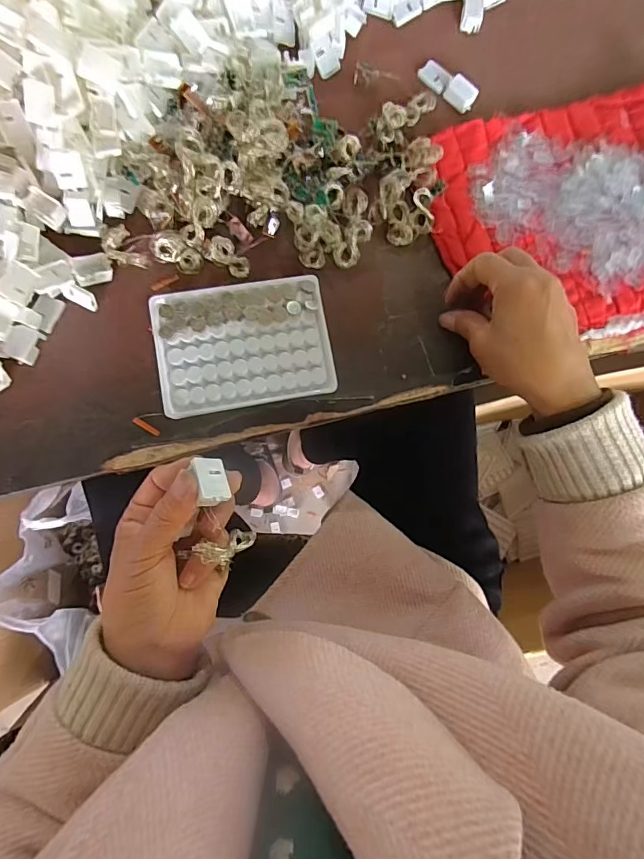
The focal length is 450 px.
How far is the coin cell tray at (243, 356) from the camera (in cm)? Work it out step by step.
Opposite edges: (156, 359), (327, 330)
Actual span ≈ 13.5 cm
Span in pixels = √((327 - 156)² + (359 - 330)²) = 173 px
Distance from the camera = focal length × actual span / span in pixels = 450 × 13.5 / 173 = 35.1 cm
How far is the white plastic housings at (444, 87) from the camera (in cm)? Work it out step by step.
Opposite edges: (424, 64), (473, 105)
Actual span ≈ 5.8 cm
Span in pixels = √((473 - 424)² + (105 - 64)²) = 64 px
Distance from the camera = focal length × actual span / span in pixels = 450 × 5.8 / 64 = 40.8 cm
